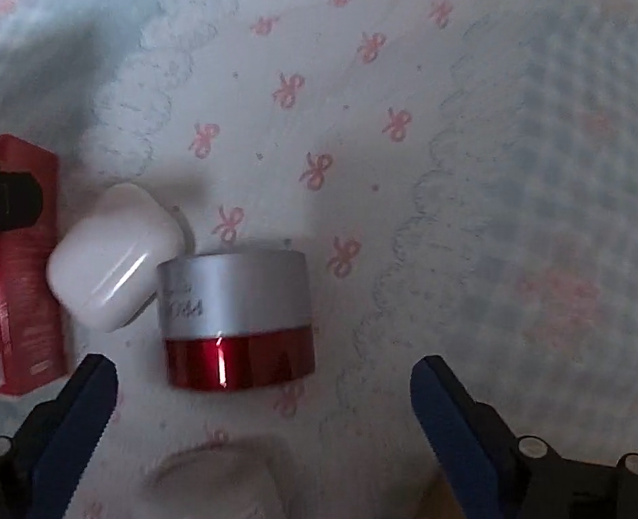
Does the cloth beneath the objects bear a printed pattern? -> Yes, it does.
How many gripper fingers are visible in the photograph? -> Two.
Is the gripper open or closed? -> It is open.
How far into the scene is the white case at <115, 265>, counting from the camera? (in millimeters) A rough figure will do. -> 141 mm
